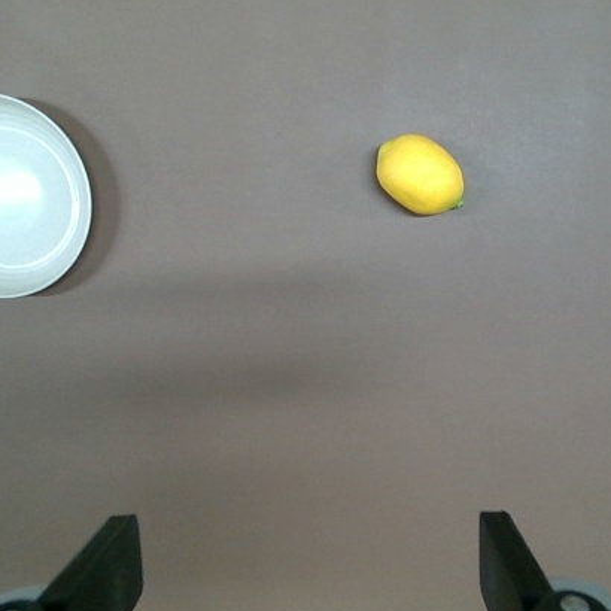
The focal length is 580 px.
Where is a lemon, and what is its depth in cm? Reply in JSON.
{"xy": [416, 170], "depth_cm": 50.5}
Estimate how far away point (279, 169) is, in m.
0.57
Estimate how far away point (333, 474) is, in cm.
61.4
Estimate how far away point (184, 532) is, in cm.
63.2
